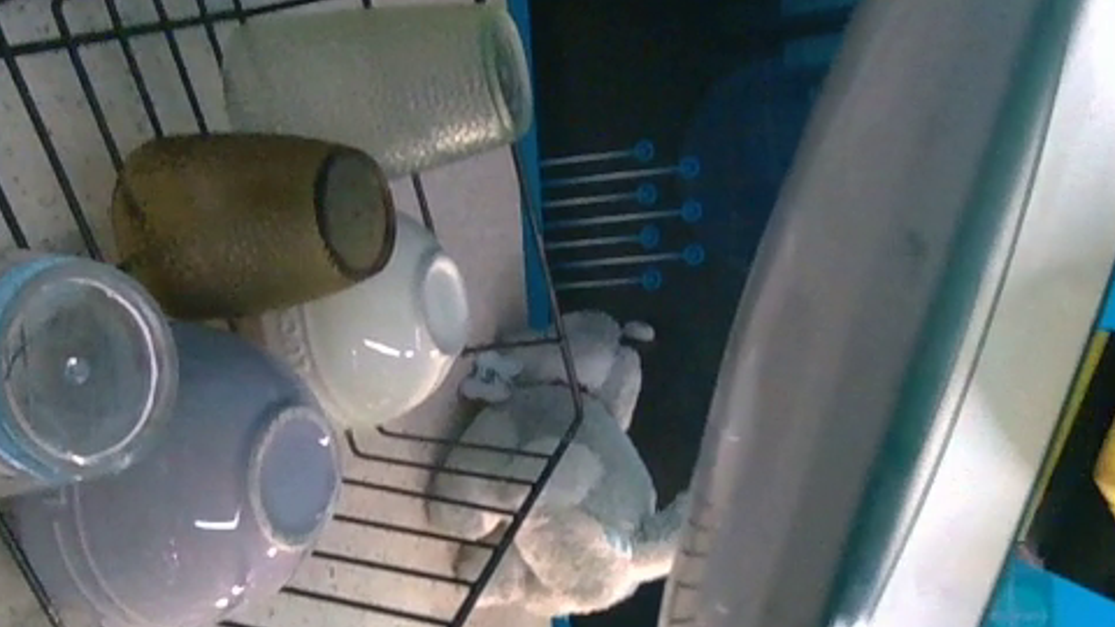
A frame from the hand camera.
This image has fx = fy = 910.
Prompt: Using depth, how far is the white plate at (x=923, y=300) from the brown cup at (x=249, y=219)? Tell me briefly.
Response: Close to 0.309 meters.

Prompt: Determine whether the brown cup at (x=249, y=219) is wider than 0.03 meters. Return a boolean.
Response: true

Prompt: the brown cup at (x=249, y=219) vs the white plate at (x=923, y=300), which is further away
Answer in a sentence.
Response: It's the brown cup.

